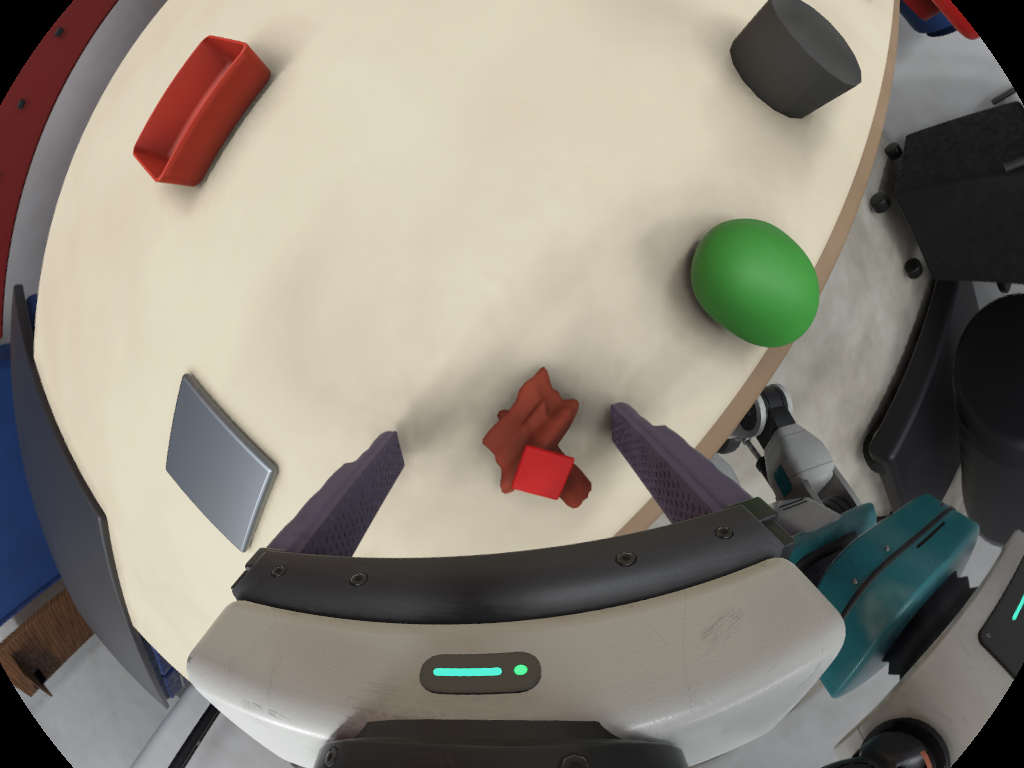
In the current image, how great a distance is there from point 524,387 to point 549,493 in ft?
0.196

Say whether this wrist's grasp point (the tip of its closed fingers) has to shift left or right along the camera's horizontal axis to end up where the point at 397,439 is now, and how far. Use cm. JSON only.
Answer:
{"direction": "left", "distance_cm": 6.4}

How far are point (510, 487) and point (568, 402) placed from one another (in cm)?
5.8

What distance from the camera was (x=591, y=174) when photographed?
18.6 centimetres

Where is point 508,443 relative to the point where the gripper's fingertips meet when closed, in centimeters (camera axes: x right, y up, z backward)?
(0.2, -0.1, 1.6)

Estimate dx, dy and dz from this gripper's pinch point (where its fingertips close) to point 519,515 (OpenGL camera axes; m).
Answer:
(0.010, -0.059, -0.025)

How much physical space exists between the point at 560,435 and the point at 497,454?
0.036 metres

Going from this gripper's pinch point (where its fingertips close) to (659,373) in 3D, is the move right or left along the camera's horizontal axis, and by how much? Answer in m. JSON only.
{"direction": "right", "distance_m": 0.098}

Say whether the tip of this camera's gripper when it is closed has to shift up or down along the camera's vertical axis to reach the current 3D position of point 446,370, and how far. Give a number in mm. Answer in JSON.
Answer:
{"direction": "up", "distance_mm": 40}

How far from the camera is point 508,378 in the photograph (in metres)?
0.213

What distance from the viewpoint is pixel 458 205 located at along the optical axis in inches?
7.58

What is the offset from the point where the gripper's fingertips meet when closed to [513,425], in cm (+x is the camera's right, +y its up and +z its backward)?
(0.5, 0.9, 1.3)

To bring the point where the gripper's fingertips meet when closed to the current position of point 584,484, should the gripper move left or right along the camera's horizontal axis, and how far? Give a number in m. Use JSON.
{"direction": "right", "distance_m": 0.043}

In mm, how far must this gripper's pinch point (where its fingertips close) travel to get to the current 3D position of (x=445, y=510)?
76

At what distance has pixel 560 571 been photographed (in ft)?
0.211

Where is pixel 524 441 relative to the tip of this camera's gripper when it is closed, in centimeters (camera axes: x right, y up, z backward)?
(1.1, 0.0, 1.5)

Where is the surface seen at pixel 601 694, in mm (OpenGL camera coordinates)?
(13, -44, -35)

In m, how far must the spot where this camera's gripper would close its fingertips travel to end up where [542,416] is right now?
0.031

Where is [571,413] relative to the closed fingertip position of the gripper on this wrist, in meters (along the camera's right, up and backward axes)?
(0.037, 0.015, 0.014)

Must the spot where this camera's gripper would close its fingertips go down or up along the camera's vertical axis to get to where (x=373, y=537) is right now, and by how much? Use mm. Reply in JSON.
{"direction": "down", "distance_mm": 87}
